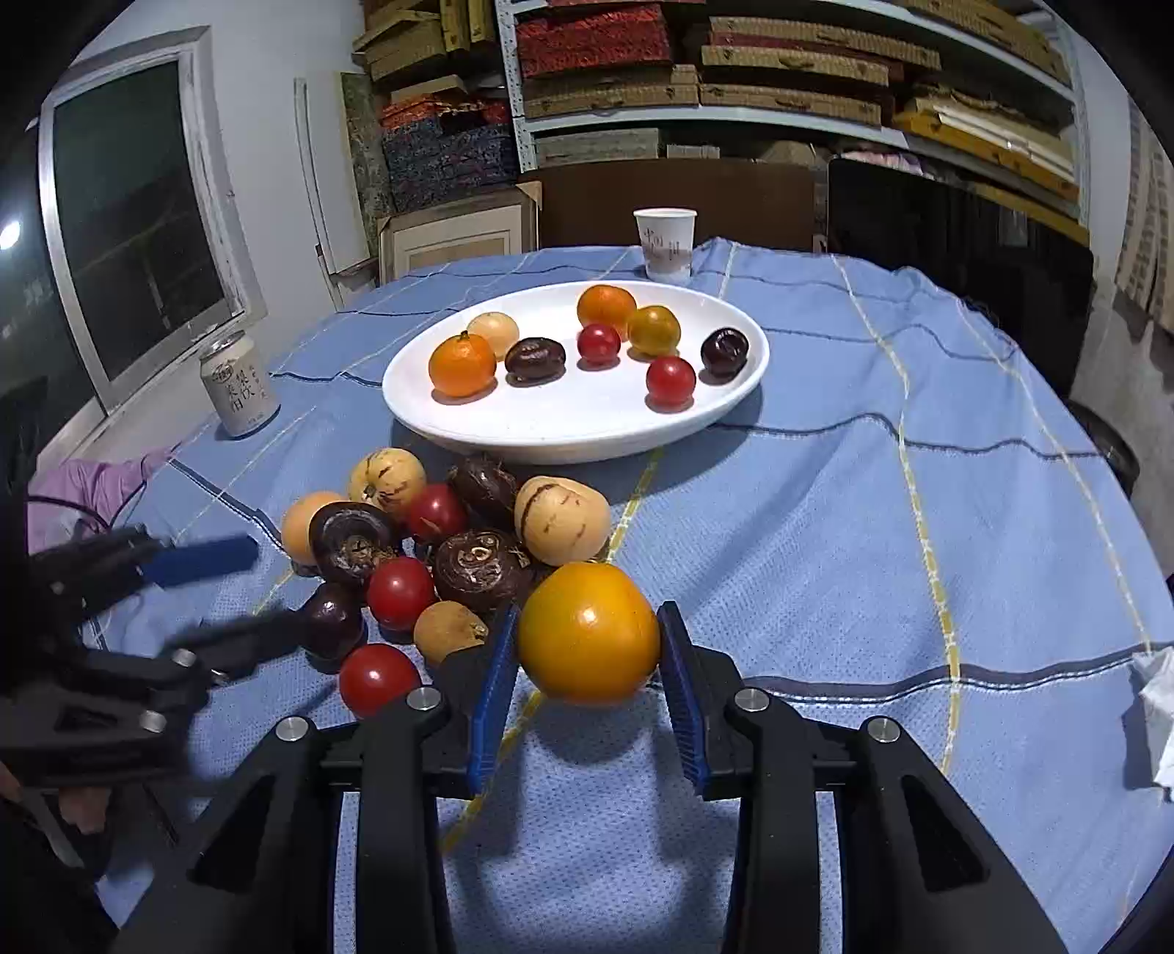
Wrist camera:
- If the lens is focused on the paper cup, should I tell the photographer to turn the focus nearer or farther to sharpen the yellow-orange tomato seen at [588, 637]?
= nearer
- To touch the yellow-orange tomato seen at [588, 637], would the camera have to travel farther than the paper cup is from it?
= no
